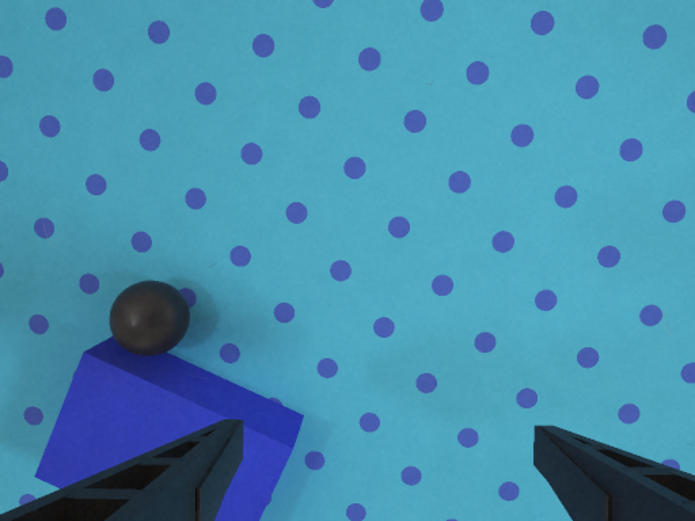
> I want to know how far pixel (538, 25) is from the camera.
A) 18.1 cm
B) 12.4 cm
A)
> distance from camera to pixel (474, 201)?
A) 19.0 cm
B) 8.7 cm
A)
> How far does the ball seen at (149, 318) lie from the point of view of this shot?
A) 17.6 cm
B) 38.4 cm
A)
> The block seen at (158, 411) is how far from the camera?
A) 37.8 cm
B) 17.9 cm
B)
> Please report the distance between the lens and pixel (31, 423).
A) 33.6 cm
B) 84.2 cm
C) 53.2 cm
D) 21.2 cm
D)
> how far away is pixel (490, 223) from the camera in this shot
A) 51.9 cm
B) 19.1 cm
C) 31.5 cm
B)
